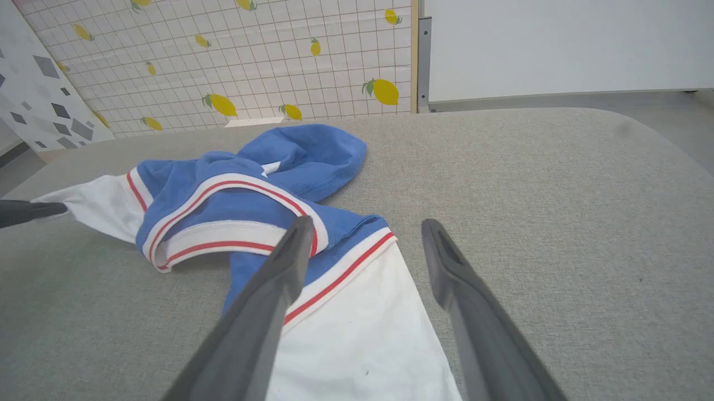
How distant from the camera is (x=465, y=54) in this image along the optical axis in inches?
31.73

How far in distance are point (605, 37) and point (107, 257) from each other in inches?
46.25

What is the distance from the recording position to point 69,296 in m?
0.24

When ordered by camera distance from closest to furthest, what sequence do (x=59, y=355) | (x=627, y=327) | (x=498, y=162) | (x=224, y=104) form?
(x=627, y=327), (x=59, y=355), (x=498, y=162), (x=224, y=104)

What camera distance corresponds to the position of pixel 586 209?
24.7 centimetres

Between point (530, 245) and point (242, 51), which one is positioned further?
point (242, 51)

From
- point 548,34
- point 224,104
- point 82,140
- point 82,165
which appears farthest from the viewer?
point 82,140

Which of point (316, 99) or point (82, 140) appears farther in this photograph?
point (82, 140)

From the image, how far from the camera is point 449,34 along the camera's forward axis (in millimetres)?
770

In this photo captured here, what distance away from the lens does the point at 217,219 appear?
0.701 feet

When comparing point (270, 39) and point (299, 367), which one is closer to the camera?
point (299, 367)

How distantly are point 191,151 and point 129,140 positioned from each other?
197 millimetres

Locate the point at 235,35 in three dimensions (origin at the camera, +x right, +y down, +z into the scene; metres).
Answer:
(-0.349, -0.474, 0.788)

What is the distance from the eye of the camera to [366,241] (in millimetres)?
230

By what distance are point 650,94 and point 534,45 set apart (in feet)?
1.69

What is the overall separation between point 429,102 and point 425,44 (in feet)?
0.60

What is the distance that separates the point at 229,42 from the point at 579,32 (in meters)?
1.00

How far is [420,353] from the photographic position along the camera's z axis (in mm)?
178

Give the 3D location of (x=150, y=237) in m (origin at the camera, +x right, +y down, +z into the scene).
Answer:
(-0.168, 0.031, 0.222)

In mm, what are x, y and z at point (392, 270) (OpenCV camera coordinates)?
(29, 56, 218)

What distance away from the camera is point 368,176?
0.993 ft

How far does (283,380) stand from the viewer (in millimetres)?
174

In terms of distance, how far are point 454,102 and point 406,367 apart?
92.7 cm
